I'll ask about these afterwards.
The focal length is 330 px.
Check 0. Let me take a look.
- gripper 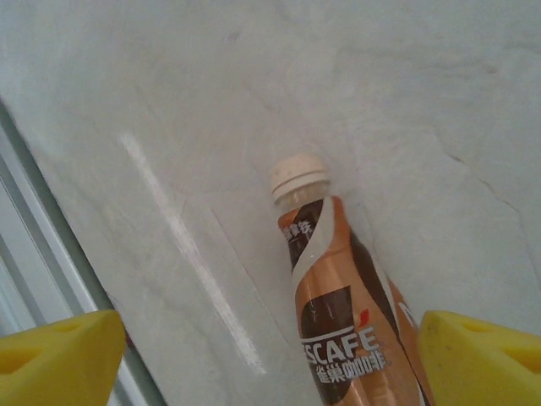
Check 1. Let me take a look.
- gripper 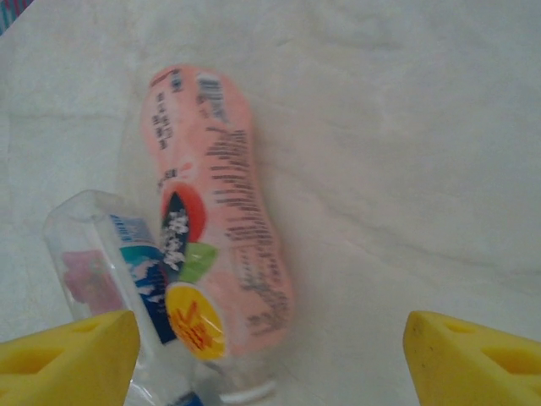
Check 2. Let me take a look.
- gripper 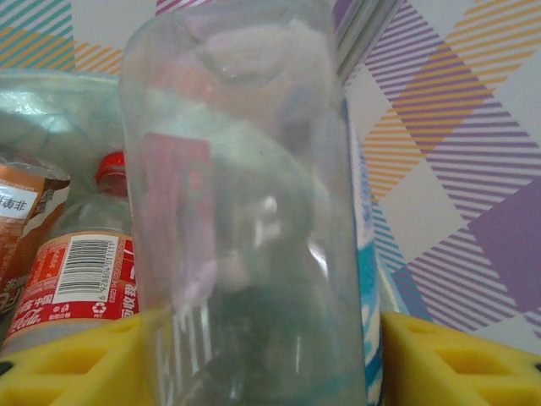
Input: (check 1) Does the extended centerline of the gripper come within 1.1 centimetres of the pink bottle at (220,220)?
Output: No
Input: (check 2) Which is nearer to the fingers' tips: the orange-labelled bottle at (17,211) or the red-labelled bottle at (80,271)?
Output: The red-labelled bottle
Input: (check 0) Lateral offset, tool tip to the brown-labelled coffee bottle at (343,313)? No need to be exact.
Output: 3 centimetres to the right
